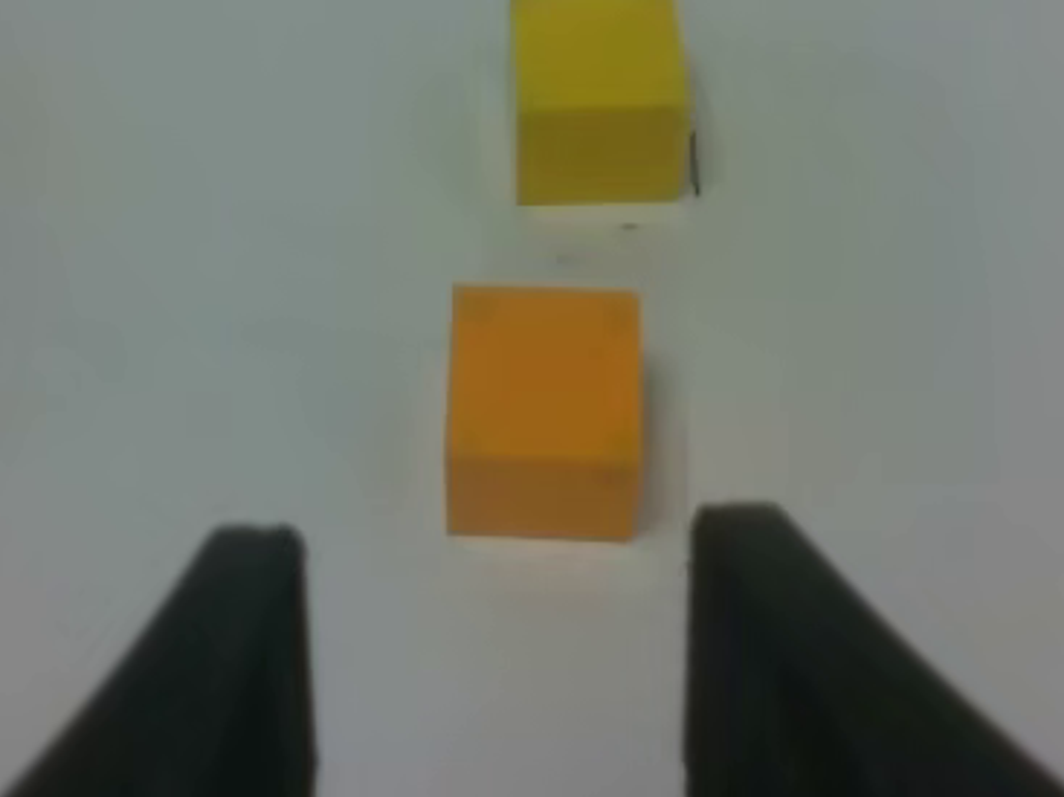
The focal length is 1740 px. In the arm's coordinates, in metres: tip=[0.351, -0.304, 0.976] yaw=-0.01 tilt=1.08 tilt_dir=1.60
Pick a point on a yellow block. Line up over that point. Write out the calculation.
Yellow block: pixel (598, 91)
Spot straight below the gripper: below the picture
Error right in the picture ≈ 0.027 m
Error up in the picture ≈ 0.220 m
Picture right, in the arm's axes = (cos(yaw), sin(yaw)) = (cos(-0.01), sin(-0.01)) = (1.000, -0.010)
Picture up, in the arm's axes = (-sin(yaw), cos(yaw)) = (0.010, 1.000)
Move = error right × picture right + error up × picture up = 0.027 × (1.000, -0.010) + 0.220 × (0.010, 1.000) = (0.029, 0.220) m
Target = tip + move = (0.351, -0.304) + (0.029, 0.220) = (0.380, -0.084) m
Distance to move = √(0.029² + 0.220²) = 0.222 m
Already lined up (within 0.02 m)? 0.222 ≥ 0.02, so no
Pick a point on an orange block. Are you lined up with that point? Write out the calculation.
Orange block: pixel (546, 407)
Spot straight below the gripper: below the picture
Error right in the picture ≈ 0.010 m
Error up in the picture ≈ 0.138 m
Picture right, in the arm's axes = (cos(yaw), sin(yaw)) = (cos(-0.01), sin(-0.01)) = (1.000, -0.010)
Picture up, in the arm's axes = (-sin(yaw), cos(yaw)) = (0.010, 1.000)
Move = error right × picture right + error up × picture up = 0.010 × (1.000, -0.010) + 0.138 × (0.010, 1.000) = (0.011, 0.138) m
Target = tip + move = (0.351, -0.304) + (0.011, 0.138) = (0.362, -0.166) m
Distance to move = √(0.011² + 0.138²) = 0.138 m
Lined up (within 0.02 m)? 0.138 ≥ 0.02, so no
